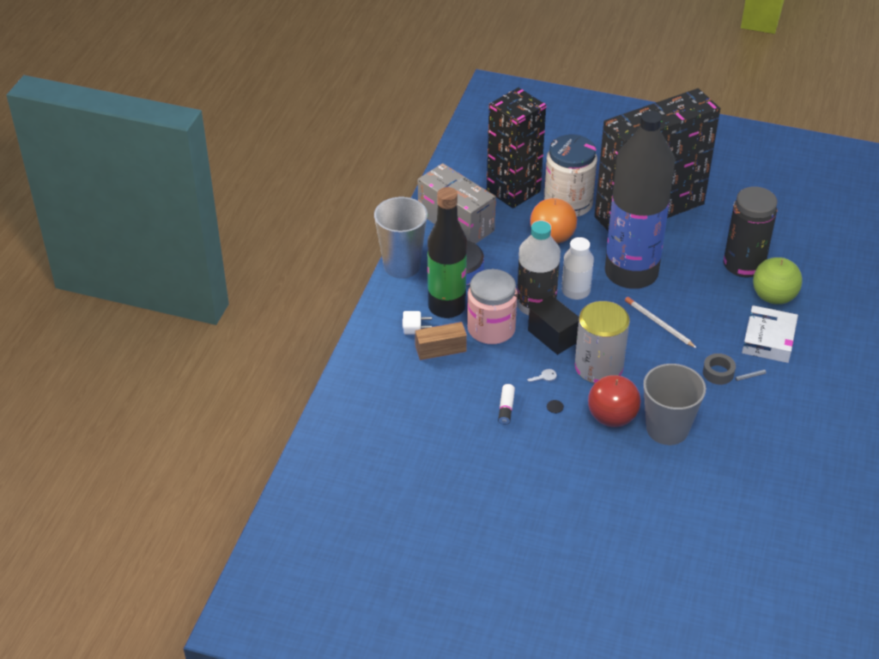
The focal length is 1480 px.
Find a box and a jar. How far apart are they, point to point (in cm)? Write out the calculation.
Box: pixel (515, 147), depth ≈ 242.2 cm
Jar: pixel (492, 306), depth ≈ 223.2 cm
Difference in the image plane ≈ 26.8 cm
Depth difference = 242.2 − 223.2 = 19.0 cm
Straight-line distance = √(difference in the image plane² + depth difference²) = √(26.8² + 19.0²) = 32.9 cm
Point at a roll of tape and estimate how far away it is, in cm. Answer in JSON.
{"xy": [721, 362], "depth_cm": 225.3}
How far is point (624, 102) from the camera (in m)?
2.728
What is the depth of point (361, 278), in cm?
367.6
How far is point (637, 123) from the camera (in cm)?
235.0
